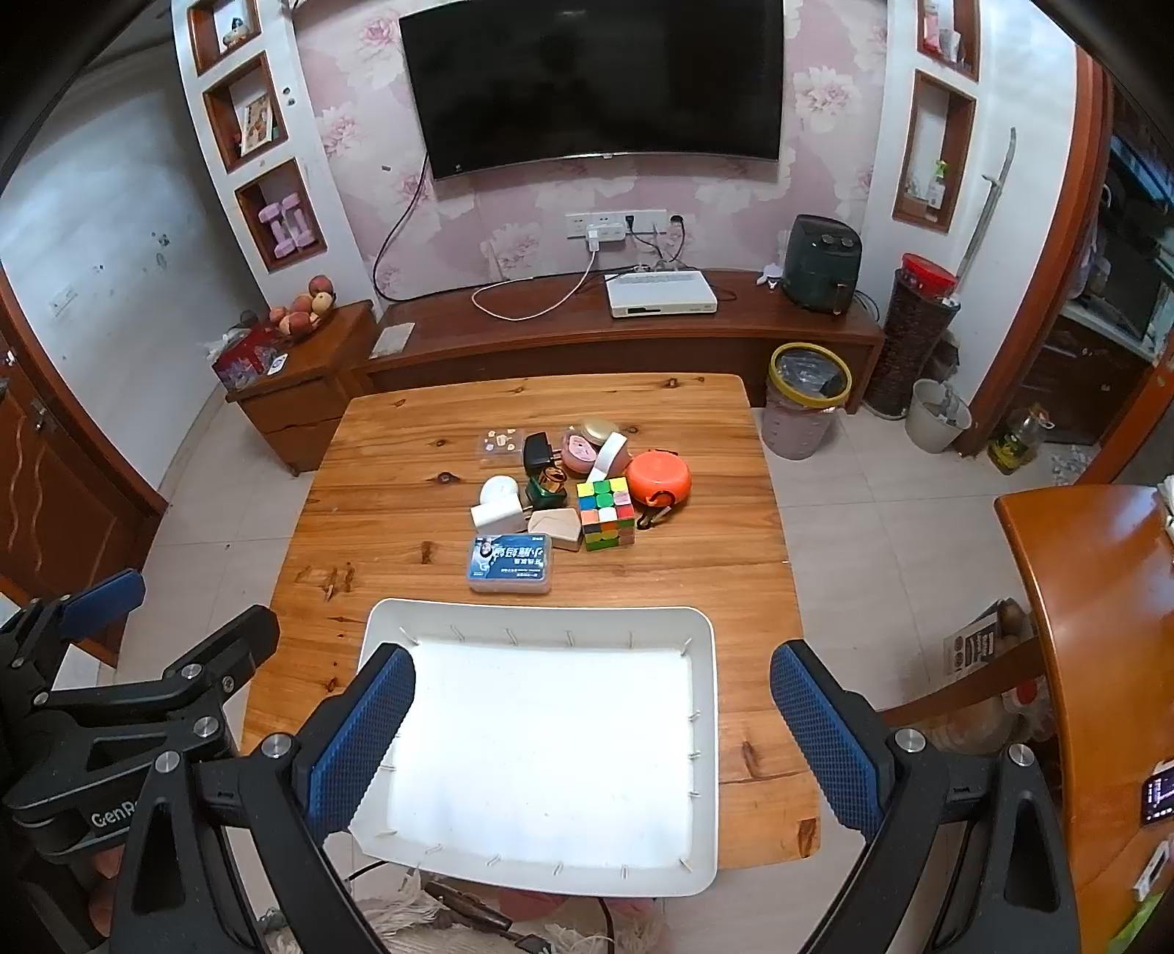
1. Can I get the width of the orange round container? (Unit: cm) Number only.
7.3
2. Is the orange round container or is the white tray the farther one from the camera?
orange round container
